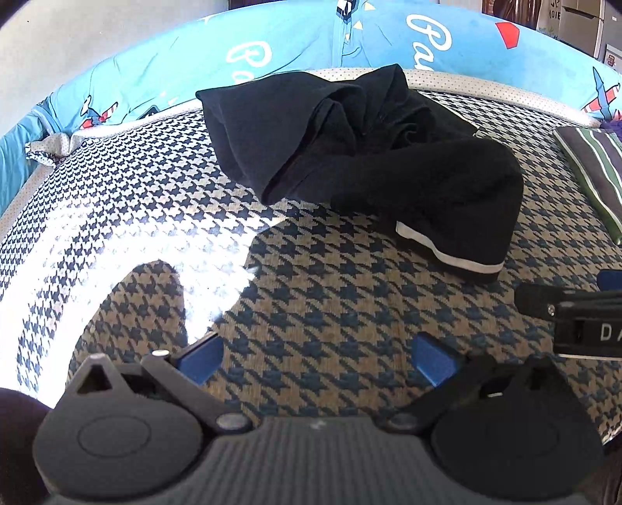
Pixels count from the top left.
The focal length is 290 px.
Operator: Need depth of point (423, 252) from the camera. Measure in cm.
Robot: 22.5
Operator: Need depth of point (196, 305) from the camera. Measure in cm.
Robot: 21.8
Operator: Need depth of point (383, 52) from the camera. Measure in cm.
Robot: 39.0
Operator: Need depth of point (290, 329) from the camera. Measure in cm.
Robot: 20.1
